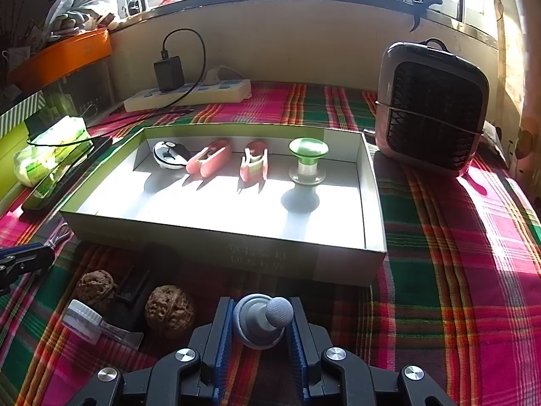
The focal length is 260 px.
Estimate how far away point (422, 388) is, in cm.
5.5
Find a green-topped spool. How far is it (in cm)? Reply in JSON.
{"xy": [309, 150], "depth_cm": 20.5}
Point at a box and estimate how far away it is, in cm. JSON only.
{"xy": [325, 233], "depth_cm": 18.4}
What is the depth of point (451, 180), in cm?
22.6
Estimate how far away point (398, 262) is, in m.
0.163
